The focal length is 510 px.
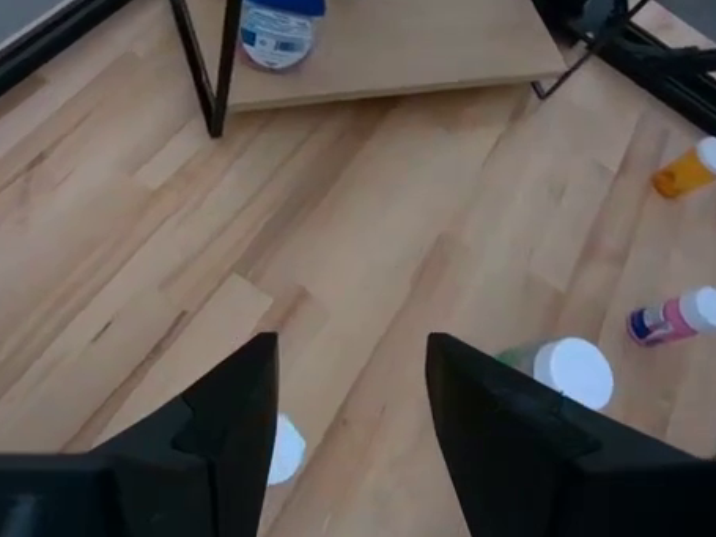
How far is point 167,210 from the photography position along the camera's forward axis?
1.372 ft

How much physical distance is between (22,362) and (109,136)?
202 mm

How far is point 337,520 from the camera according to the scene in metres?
0.376

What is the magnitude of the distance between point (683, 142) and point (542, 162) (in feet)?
0.756

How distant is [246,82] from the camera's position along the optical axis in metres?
0.436

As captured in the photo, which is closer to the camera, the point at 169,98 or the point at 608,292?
the point at 169,98

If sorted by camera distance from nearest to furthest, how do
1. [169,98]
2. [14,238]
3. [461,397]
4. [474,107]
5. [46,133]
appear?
[461,397] → [14,238] → [46,133] → [169,98] → [474,107]

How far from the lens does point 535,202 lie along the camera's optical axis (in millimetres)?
559

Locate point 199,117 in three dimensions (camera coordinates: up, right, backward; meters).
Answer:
(0.140, -0.147, -0.461)

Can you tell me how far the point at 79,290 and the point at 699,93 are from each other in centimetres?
76.9

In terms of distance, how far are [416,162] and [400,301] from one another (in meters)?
0.152

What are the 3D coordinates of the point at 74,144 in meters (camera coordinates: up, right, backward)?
(0.106, -0.240, -0.411)

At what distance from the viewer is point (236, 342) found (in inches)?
15.67

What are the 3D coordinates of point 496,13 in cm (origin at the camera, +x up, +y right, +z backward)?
(28.5, 15.4, -58.4)

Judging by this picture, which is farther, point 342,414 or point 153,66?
point 153,66

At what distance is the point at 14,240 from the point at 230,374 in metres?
0.377

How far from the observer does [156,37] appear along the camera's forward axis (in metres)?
0.478

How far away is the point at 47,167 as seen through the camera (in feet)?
1.298

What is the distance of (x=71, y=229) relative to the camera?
0.385 meters

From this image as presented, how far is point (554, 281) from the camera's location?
1.733 feet

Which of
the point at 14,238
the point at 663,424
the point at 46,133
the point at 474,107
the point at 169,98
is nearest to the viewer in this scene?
the point at 14,238

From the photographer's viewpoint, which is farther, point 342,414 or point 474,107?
point 474,107

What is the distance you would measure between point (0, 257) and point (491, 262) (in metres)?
0.427
